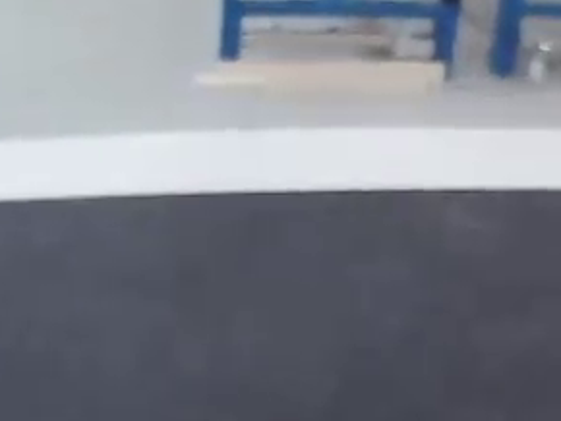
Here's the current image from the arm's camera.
pixel (x=436, y=116) depth from viewpoint - 301 cm
pixel (x=501, y=394) / pixel (x=395, y=76) distance - 245 cm
closer: pixel (x=471, y=134) or pixel (x=395, y=76) - Pixel (x=471, y=134)
pixel (x=231, y=91) distance to camera - 304 cm
line length pixel (x=217, y=375) to pixel (x=231, y=91) - 235 cm
pixel (x=360, y=205)–pixel (x=471, y=134) distance - 22 cm
pixel (x=217, y=375) camera range - 73 cm
